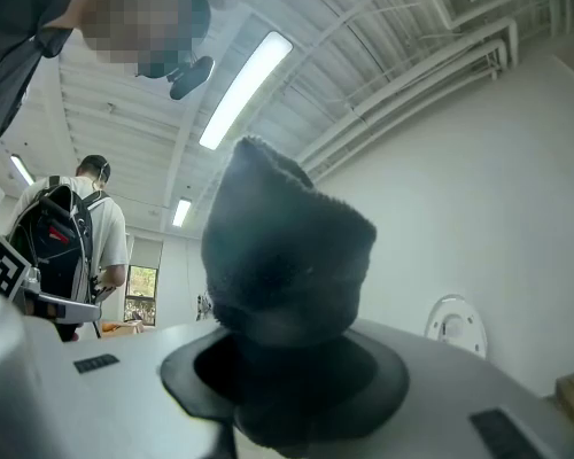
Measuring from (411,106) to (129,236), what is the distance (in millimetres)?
5486

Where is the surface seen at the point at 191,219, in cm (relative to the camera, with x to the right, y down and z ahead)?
(-214.8, -21.6, 360.5)

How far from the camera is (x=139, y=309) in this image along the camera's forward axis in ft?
10.09

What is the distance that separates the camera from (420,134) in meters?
1.21

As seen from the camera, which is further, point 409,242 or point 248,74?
point 409,242

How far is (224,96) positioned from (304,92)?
2.435 ft

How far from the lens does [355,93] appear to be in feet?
4.04

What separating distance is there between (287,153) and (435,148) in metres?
1.60

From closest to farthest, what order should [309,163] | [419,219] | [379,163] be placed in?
[419,219], [379,163], [309,163]

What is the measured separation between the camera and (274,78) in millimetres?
1207

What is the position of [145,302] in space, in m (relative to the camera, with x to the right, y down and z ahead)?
(-3.286, 1.703, 3.208)

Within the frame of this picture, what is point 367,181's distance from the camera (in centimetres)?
159.4

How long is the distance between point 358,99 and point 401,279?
1.67m

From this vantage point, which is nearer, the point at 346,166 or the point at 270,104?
the point at 270,104

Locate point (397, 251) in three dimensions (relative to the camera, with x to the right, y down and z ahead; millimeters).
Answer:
(890, 182, 1259)

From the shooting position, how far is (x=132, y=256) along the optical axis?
328.5 cm

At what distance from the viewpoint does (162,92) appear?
1.15 meters

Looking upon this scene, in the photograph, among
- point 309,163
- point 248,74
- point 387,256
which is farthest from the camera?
point 309,163

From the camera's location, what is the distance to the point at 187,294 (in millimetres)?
3701

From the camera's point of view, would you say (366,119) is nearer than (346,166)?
Yes

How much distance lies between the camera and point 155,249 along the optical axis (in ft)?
11.98

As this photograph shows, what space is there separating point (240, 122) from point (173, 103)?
0.70 metres

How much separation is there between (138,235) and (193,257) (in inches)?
57.38
